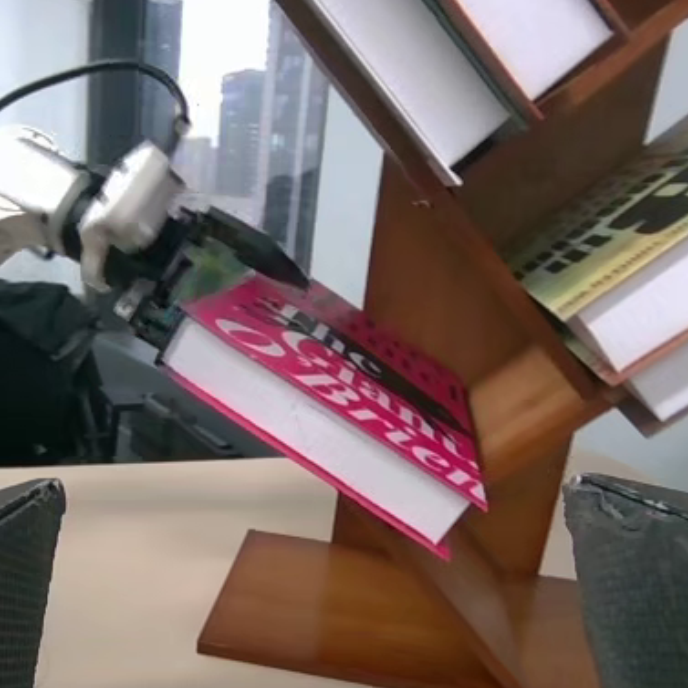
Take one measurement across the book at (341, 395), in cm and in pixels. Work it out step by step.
Actual size ~ 16.3 cm
Opposite edges: (197, 300), (485, 490)
Apparent size = sqrt((485 - 197)**2 + (490 - 300)**2) = 345 px
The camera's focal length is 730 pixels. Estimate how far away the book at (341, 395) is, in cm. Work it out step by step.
Depth = focal length * actual size / apparent size = 730 * 16.3 / 345 = 34.5 cm
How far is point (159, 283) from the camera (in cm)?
40.5
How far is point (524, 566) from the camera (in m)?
0.522
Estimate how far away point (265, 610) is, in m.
0.468
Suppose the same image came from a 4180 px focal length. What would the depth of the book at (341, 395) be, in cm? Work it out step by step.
Depth = focal length * actual size / apparent size = 4180 * 16.3 / 345 = 197.5 cm
